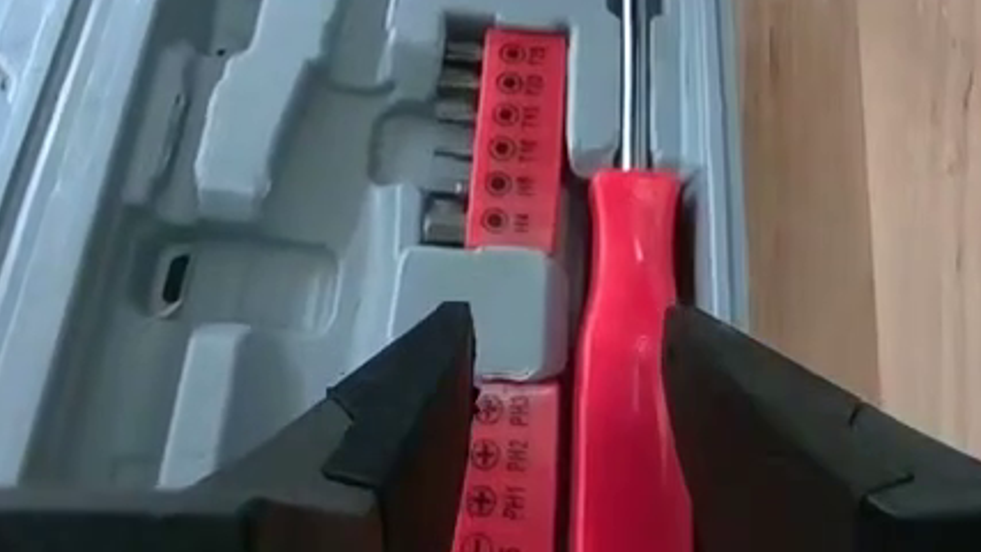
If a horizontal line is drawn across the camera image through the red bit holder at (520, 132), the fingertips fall below it.
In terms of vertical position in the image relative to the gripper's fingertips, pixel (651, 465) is further down.
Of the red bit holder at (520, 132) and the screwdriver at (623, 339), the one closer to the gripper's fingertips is the screwdriver.
